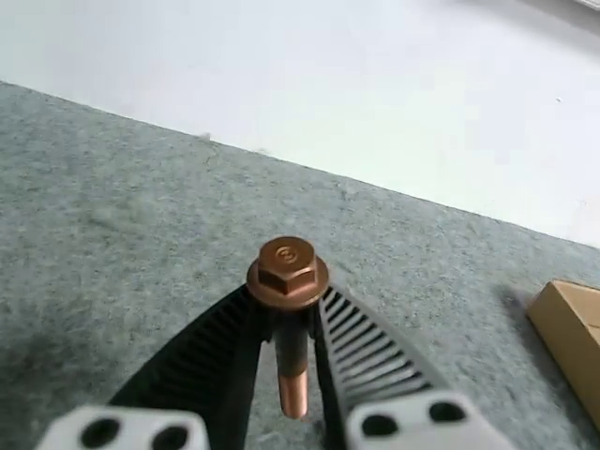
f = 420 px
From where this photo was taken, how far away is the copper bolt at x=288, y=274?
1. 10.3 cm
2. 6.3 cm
1
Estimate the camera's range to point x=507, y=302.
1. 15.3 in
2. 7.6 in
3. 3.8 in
1
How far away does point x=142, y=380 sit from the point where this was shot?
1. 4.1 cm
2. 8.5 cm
2
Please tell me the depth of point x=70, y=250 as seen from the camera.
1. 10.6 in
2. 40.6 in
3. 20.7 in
1
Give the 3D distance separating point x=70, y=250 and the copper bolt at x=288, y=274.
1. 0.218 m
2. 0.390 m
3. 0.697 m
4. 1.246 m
1
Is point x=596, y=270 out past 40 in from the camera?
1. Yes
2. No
2
